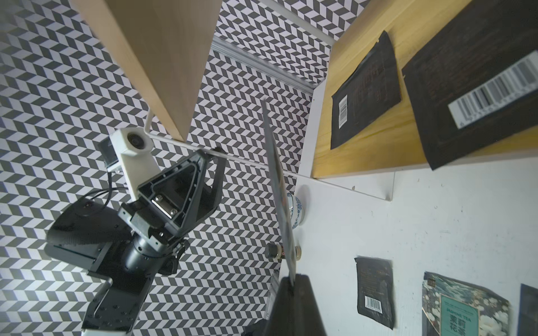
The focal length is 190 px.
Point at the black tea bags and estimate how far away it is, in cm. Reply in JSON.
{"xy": [374, 291], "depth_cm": 30.2}
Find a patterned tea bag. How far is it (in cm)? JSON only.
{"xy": [461, 305], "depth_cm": 20.6}
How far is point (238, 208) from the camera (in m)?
0.672
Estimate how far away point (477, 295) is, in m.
0.197
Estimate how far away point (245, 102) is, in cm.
68.9
